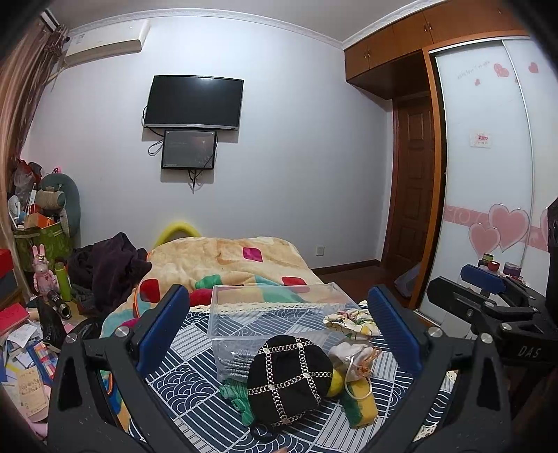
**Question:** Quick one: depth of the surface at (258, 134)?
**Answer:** Approximately 1.59 metres

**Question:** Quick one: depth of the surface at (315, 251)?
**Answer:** Approximately 2.03 metres

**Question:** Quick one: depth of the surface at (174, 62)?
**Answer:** Approximately 1.18 metres

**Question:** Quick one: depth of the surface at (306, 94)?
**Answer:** Approximately 1.67 metres

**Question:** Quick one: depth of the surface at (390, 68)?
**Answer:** Approximately 1.33 metres

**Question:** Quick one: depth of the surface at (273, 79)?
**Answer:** Approximately 1.53 metres

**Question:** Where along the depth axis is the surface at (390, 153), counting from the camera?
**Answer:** Approximately 2.14 metres

